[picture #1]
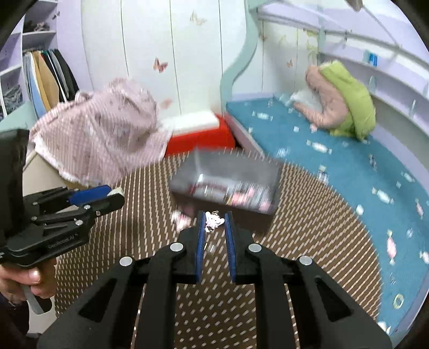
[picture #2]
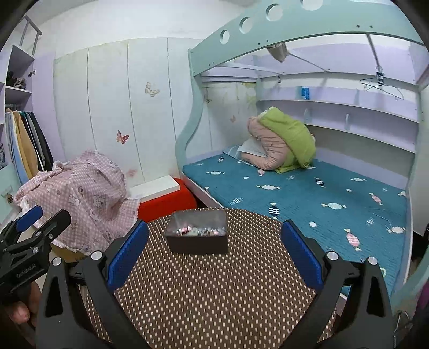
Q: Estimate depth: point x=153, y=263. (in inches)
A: That's 13.6 inches.
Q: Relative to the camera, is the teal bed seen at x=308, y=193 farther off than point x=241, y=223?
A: yep
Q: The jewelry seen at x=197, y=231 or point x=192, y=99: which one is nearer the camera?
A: Closer: the jewelry seen at x=197, y=231
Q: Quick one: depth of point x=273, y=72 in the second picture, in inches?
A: Somewhere near 61.7 inches.
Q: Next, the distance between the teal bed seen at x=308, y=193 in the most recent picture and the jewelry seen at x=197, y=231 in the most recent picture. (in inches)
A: About 35.5 inches.
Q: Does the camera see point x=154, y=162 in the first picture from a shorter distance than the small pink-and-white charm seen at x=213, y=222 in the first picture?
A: nope
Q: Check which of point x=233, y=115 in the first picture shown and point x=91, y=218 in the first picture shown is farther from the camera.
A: Point x=233, y=115 in the first picture shown is further away.
